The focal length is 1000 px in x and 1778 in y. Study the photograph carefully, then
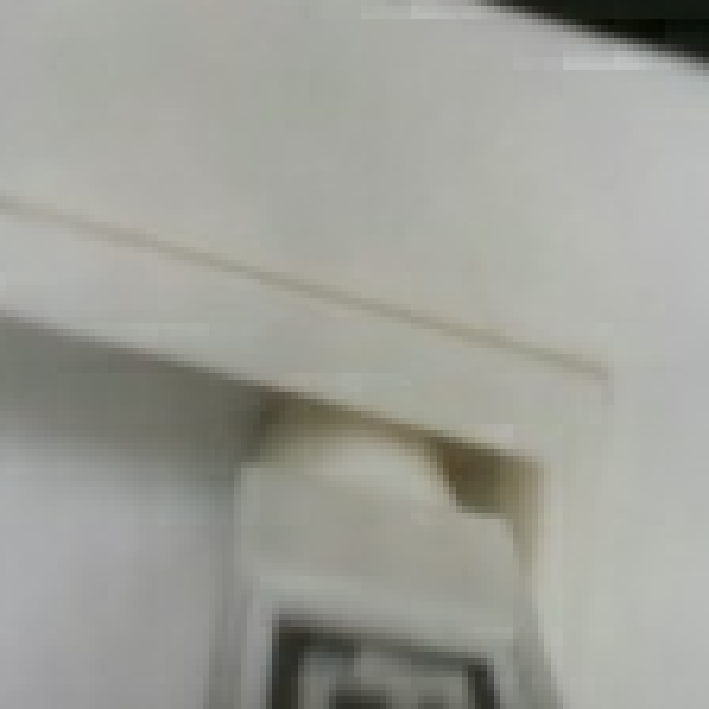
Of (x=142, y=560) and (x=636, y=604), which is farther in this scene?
(x=142, y=560)

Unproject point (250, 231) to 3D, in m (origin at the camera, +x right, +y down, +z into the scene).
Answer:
(-0.012, -0.008, 0.112)

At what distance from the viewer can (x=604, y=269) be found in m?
0.116

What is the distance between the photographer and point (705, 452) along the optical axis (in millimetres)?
119

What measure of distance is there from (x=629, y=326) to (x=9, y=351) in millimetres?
82

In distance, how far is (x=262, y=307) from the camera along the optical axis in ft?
0.372

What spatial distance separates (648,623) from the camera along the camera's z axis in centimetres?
12.1

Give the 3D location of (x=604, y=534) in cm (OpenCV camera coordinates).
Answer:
(3.0, 1.2, 11.9)

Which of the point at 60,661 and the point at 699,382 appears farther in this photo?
the point at 60,661

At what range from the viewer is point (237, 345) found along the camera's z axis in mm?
114

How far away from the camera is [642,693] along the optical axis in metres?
0.122

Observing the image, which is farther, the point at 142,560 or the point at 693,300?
the point at 142,560

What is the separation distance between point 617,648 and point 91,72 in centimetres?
7.2

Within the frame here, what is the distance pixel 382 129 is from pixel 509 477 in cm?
2.9

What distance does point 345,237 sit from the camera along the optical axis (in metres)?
0.113

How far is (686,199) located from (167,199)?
59 millimetres

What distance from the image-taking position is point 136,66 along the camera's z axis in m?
0.109

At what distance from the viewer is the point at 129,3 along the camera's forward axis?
0.354ft

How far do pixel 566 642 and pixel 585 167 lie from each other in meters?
0.032

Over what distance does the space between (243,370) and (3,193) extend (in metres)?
0.028

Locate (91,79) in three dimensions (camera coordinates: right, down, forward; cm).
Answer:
(-2.8, -1.7, 10.9)
